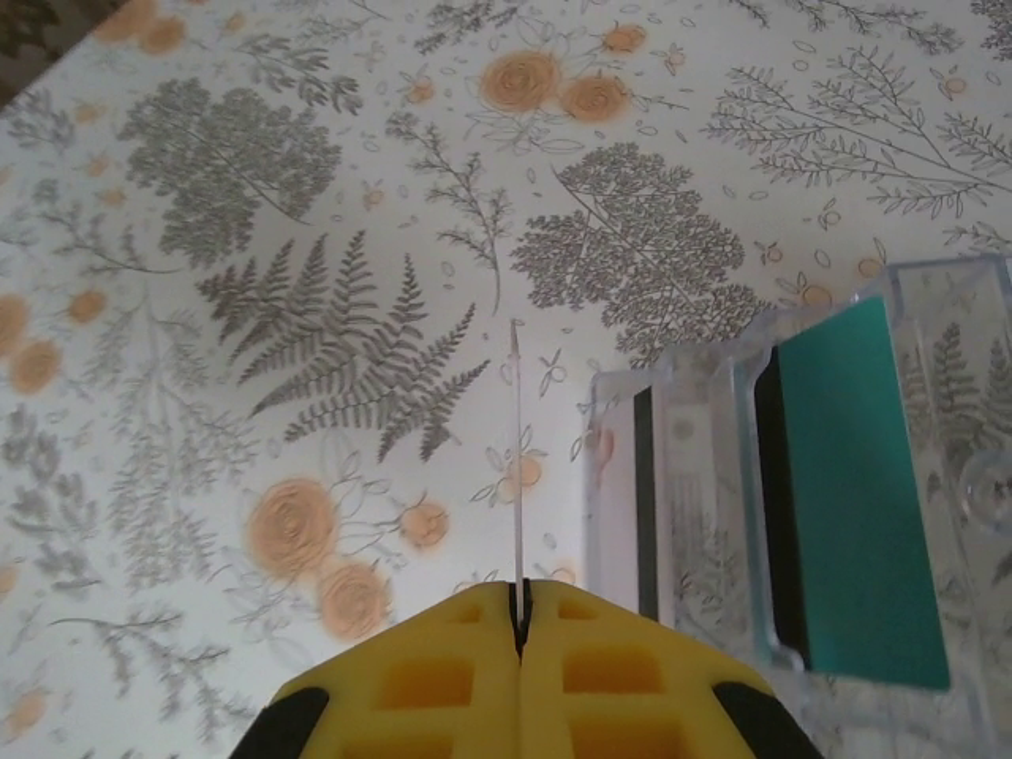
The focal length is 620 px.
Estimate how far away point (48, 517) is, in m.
0.278
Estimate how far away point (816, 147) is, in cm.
26.3
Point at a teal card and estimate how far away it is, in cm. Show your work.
Position in the image: (873, 625)
Endpoints: (820, 324), (881, 681)
Apparent size = √((881 - 820)² + (681 - 324)²) = 362 px
Real size ≈ 8.4 cm
Depth = focal length × real size / apparent size = 620 × 8.4 / 362 = 14.4 cm
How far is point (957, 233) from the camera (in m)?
0.238
